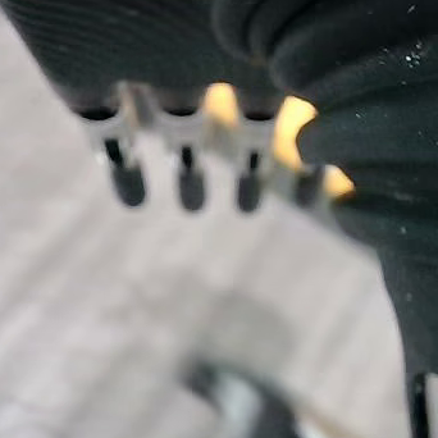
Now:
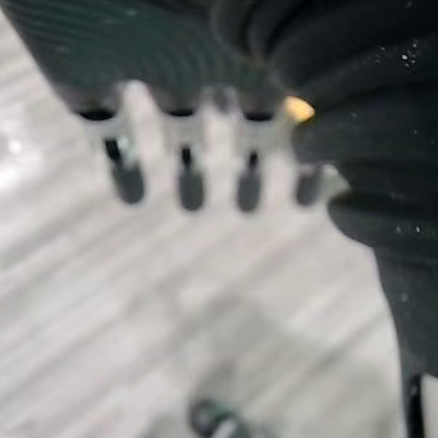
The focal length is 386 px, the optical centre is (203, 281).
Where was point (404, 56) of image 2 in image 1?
on the gripper
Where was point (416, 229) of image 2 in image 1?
on the gripper
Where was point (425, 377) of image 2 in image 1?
on the gripper
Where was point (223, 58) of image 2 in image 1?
on the gripper
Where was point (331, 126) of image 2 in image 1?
on the gripper
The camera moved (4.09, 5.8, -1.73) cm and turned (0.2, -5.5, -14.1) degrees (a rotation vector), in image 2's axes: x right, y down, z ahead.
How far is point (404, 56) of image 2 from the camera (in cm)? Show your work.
Match in image 1: it moves with the camera, so can't triangulate
Depth by eye: about 5.4 cm
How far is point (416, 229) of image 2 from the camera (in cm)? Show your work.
Match in image 1: it moves with the camera, so can't triangulate
Depth by eye: about 6.8 cm
